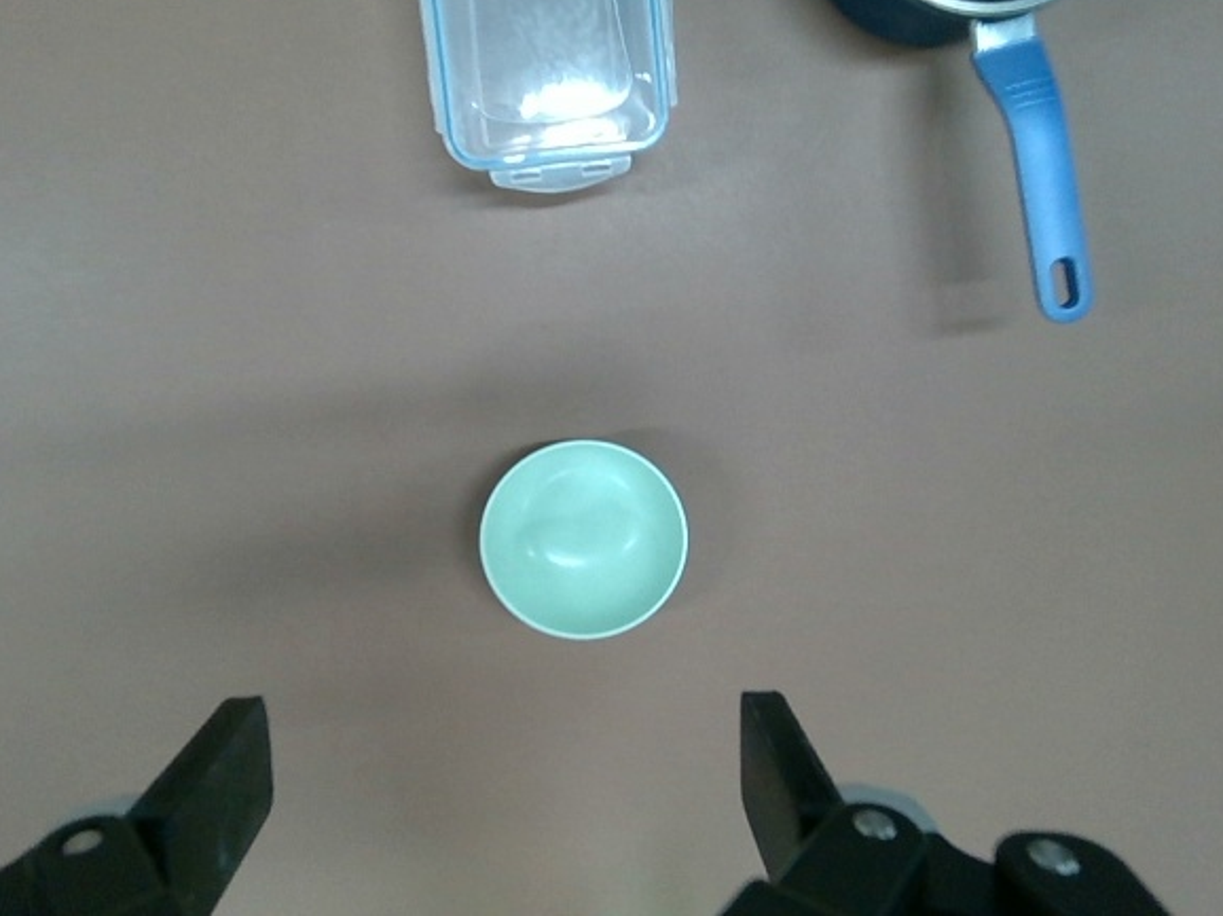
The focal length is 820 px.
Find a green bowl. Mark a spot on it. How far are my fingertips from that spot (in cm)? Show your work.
Where the fingertips would meet: pixel (505, 709), depth ≈ 16.4 cm
Green bowl: pixel (585, 523), depth ≈ 57.4 cm
Ahead = object depth - fingertip depth = 57.4 - 16.4 = 41.0 cm
Right of the fingertips ≈ 2.8 cm
Down from the fingertips ≈ 1.9 cm
Distance = √(ahead² + right² + down²) = √(41.0² + 2.8² + 1.9²) = 41.1 cm
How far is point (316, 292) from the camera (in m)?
0.551
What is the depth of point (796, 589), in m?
0.586
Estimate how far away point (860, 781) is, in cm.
61.0
